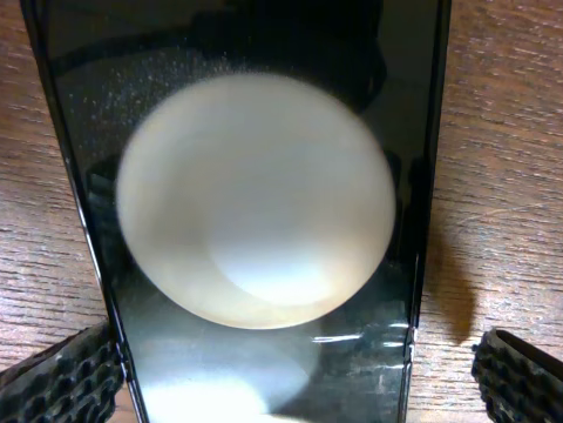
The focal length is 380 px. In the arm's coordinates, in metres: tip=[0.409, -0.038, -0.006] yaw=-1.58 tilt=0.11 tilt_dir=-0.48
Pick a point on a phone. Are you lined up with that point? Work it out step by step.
Phone: at (320, 370)
Where the gripper would land: (305, 343)
Gap right in the picture ≈ 0.004 m
Gap up in the picture ≈ -0.009 m
Picture right, in the arm's axes = (cos(yaw), sin(yaw)) = (cos(-1.58), sin(-1.58)) = (-0.009, -1.000)
Picture up, in the arm's axes = (-sin(yaw), cos(yaw)) = (1.000, -0.009)
Move = gap right × picture right + gap up × picture up = 0.004 × (-0.009, -1.000) + (-0.009) × (1.000, -0.009) = (-0.009, -0.004) m
Target = tip + move = (0.409, -0.038) + (-0.009, -0.004) = (0.400, -0.042) m
Length of the move = √((-0.009)² + (-0.004)²) = 0.010 m
Lined up (within 0.02 m)? 0.010 < 0.02, so yes
